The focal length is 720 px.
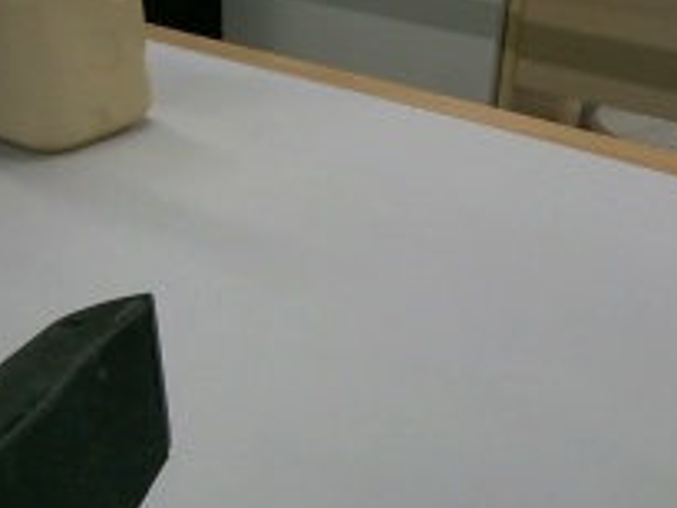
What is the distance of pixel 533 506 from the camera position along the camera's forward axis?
184mm

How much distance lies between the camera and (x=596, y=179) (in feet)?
1.217

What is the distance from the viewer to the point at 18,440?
6.7cm

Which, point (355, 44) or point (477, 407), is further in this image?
point (355, 44)

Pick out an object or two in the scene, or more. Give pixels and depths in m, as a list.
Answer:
- cup [34, 18]: 0.345 m

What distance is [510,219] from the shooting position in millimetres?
329

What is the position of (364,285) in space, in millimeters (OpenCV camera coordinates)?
(11, 12, 279)

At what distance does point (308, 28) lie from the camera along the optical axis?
1723 mm

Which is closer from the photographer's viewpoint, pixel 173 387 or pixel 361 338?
pixel 173 387

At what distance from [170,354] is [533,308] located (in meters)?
0.132

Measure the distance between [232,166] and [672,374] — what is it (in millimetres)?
237

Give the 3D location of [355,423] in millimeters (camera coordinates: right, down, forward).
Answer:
(5, 51, 213)

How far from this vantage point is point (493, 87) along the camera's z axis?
59.83 inches

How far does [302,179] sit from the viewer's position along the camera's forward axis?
363 millimetres

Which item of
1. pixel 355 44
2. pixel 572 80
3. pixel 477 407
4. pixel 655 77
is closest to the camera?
pixel 477 407

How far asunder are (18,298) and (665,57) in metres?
1.348

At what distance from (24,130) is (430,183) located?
20.2 cm

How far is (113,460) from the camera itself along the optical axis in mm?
83
